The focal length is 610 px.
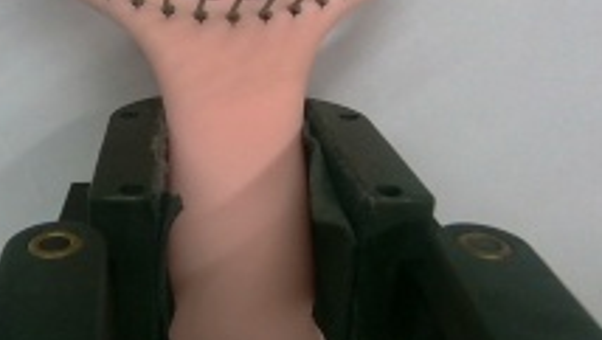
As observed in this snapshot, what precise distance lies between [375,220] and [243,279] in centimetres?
2.3

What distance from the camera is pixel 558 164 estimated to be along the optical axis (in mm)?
126

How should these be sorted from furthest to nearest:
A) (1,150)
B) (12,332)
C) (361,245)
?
(1,150) > (361,245) > (12,332)

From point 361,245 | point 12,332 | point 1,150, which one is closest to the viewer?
point 12,332

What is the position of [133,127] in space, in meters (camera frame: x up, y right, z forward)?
(0.006, -0.025, 0.090)

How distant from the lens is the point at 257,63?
0.314 feet

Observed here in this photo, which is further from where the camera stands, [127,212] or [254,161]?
[254,161]

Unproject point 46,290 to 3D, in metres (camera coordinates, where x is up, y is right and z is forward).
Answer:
(-0.013, -0.027, 0.061)

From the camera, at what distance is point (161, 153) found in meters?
0.09

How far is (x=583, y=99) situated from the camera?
129 millimetres

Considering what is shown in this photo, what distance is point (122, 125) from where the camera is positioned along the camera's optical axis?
0.298 feet

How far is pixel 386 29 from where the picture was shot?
12.3 cm

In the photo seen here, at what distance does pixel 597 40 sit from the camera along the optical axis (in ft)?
0.43

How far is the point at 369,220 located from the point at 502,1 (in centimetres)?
7.1

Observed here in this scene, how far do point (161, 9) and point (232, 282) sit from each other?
43 millimetres

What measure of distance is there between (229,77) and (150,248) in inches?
1.28

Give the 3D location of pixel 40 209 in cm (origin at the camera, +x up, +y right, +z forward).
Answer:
(-0.7, -4.8, 10.7)

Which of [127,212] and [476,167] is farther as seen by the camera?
[476,167]

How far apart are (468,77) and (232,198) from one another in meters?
0.06

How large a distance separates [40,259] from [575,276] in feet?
0.33

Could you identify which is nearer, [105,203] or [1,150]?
[105,203]

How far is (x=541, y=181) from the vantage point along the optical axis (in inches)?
4.93

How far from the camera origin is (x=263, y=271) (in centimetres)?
9.0
